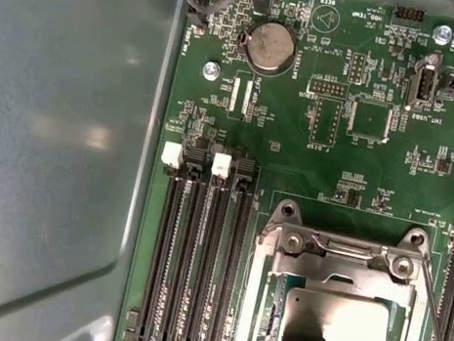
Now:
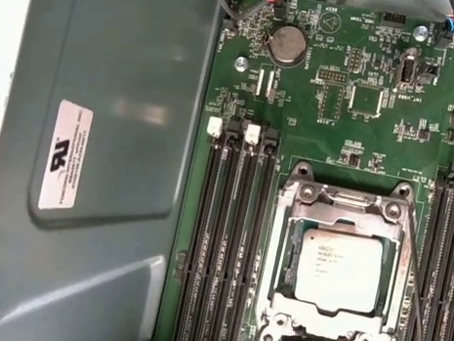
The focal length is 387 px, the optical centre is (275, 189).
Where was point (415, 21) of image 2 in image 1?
[435, 19]
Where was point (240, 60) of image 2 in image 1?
[210, 65]
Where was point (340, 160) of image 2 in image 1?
[335, 198]
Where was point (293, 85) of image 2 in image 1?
[277, 99]
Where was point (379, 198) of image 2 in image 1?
[385, 249]
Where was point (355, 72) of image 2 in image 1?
[357, 84]
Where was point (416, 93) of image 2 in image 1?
[435, 112]
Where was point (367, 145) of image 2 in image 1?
[371, 178]
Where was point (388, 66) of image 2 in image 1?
[399, 77]
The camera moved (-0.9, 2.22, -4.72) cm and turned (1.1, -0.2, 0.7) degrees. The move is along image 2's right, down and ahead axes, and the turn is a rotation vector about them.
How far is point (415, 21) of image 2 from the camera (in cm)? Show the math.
In image 1: (435, 19)
Lens distortion: small
With the camera's turn undone = (435, 19) rotated by (-1.1, 0.2, -0.7) degrees = (433, 26)
Parallax in x = 433 - 415 = 18 px
Pixels from centre = 433 - 275 = 158 px
Depth = (focal length · move right - pixels from centre · move ahead) / parallax = (387 · (-0.9) - 158 · (-4.72)) / 18 = (-348.3 - (-745.76)) / 18 = 397.46 / 18 = 22.1 cm
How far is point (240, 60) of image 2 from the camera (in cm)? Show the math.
In image 1: (210, 65)
Lens distortion: small
With the camera's turn undone = (210, 65) rotated by (-1.1, 0.2, -0.7) degrees = (210, 74)
Parallax in x = 210 - 240 = -30 px
Pixels from centre = 210 - 275 = -65 px
Depth = (focal length · move right - pixels from centre · move ahead) / parallax = (387 · (-0.9) - (-65) · (-4.72)) / (-30) = (-348.3 - 306.8) / (-30) = -655.1 / (-30) = 21.8 cm
